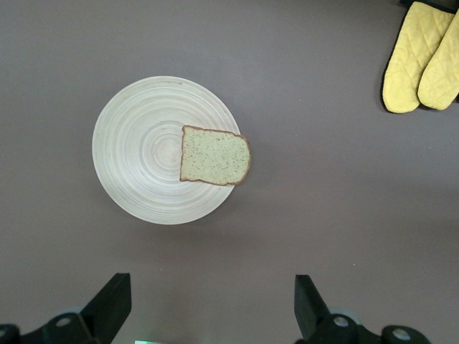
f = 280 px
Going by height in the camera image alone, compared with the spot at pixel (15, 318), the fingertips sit higher.
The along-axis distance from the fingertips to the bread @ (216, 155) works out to 40.1 cm.
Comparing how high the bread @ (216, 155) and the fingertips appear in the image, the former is higher.
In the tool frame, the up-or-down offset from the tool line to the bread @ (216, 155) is 6.6 cm up.
